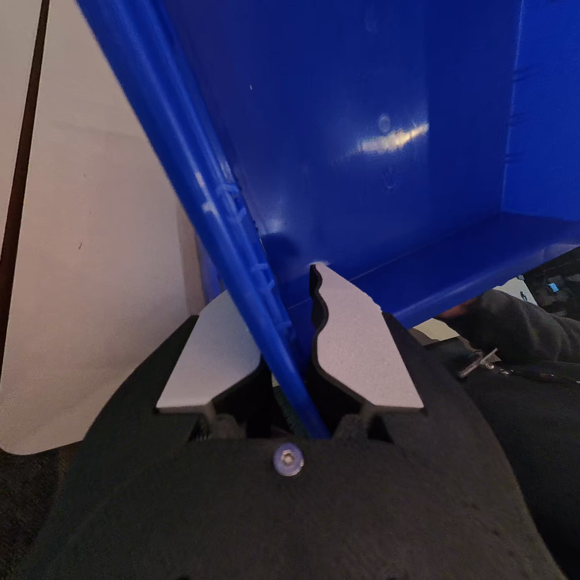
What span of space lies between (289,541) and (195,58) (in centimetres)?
15.8

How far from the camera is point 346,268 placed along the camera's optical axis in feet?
0.553

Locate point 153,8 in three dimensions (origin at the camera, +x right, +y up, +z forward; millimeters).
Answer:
(-26, 53, 46)

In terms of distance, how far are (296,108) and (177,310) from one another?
232 millimetres

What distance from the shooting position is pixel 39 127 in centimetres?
28.4

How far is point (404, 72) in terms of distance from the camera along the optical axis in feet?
0.431

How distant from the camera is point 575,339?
36.2cm

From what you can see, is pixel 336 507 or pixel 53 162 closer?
pixel 336 507

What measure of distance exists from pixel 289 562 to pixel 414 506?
0.075 ft

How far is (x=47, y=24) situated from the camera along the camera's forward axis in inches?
13.58

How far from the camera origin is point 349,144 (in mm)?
138

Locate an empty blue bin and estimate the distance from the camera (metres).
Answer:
[345,125], 0.133 metres

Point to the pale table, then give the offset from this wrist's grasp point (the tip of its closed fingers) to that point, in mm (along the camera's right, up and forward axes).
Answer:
[94,219], offset (-219, 68, 130)

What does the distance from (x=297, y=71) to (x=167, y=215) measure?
0.256m

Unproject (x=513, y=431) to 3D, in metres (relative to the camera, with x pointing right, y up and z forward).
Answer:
(0.264, -0.168, 0.288)

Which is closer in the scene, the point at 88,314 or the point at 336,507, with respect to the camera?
the point at 336,507

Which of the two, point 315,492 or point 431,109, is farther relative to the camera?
point 431,109

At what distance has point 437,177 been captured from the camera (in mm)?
161

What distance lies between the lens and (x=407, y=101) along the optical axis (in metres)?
0.137
